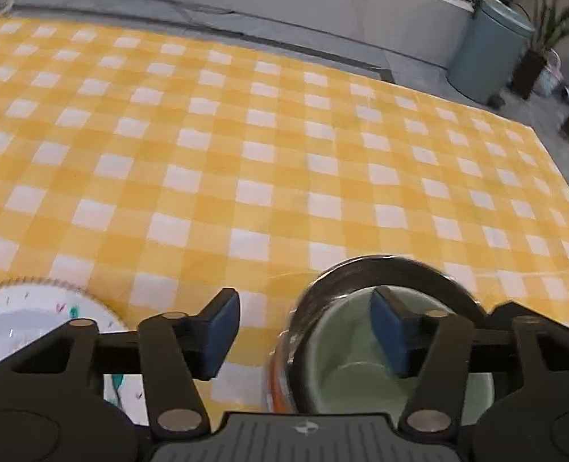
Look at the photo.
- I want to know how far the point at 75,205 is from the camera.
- roughly 28.5cm
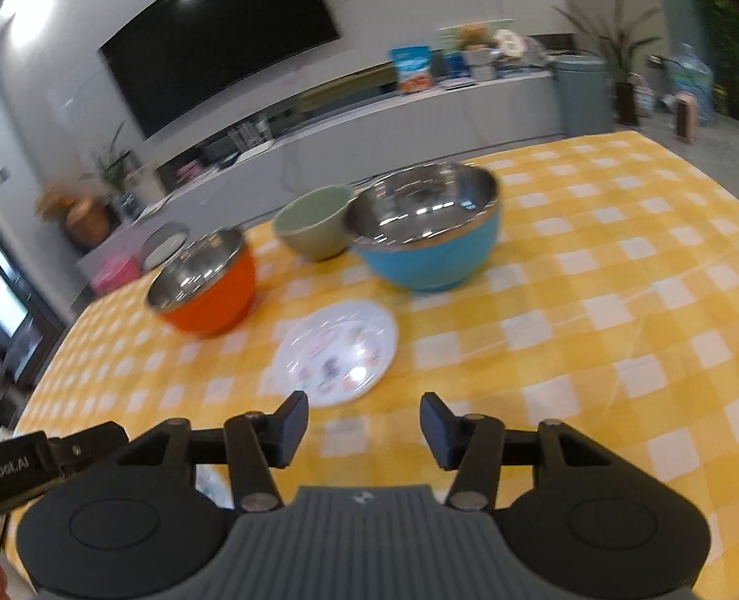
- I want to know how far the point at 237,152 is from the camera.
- roughly 166.5cm
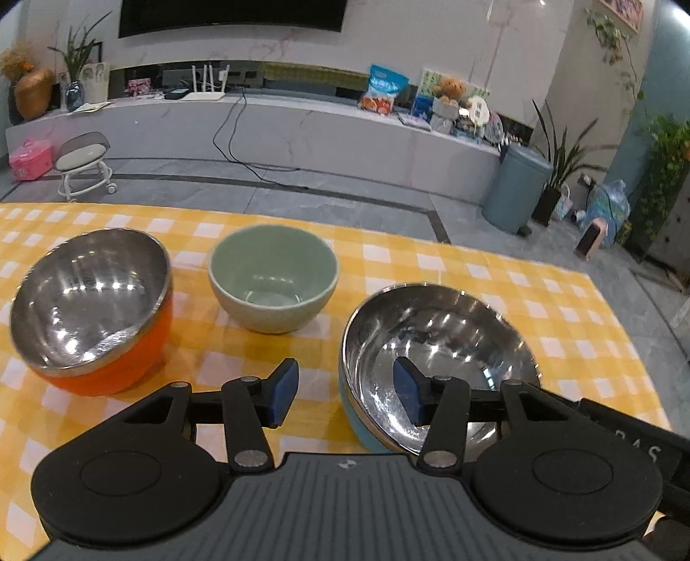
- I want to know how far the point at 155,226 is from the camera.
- roughly 30.9cm
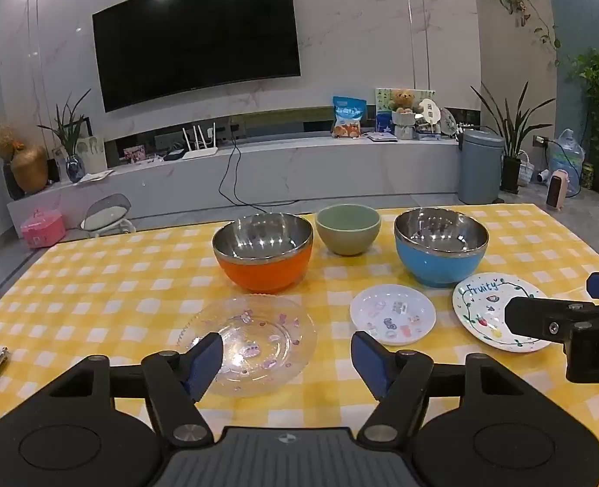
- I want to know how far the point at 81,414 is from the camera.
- roughly 5.3cm
